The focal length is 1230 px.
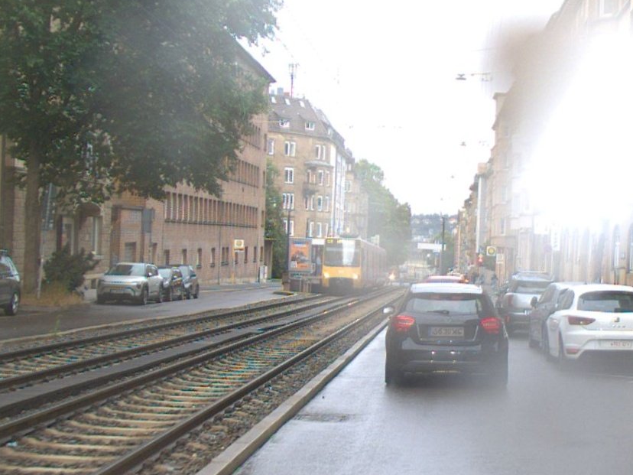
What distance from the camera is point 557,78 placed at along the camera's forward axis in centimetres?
7569

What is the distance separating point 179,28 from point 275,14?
3841 mm

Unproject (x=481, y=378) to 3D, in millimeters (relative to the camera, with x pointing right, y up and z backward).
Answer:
(2243, -1825, -16669)

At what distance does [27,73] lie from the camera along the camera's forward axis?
38441mm

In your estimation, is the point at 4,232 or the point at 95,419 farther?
the point at 4,232

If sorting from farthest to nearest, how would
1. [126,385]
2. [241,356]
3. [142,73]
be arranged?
[142,73] > [241,356] > [126,385]

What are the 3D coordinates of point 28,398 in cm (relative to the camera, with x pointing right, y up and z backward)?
(-316, -171, -1408)

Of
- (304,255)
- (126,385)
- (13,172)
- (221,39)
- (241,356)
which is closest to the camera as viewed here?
(126,385)

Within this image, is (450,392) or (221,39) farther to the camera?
(221,39)

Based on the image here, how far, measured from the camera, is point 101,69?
38588 millimetres

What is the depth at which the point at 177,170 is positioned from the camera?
4045 centimetres

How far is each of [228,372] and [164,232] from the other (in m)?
54.6

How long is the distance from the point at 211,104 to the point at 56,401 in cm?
2539

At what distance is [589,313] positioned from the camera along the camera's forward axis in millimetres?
20207

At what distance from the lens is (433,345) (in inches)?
658

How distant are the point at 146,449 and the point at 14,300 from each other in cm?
2543

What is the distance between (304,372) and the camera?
1940 cm

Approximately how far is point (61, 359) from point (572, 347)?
8692 mm

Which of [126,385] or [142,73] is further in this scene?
[142,73]

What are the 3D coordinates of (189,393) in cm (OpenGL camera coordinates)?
(-170, -200, -1687)

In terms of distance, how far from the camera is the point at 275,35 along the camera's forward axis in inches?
1623

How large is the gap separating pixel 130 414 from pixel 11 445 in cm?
273

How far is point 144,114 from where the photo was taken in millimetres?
39262
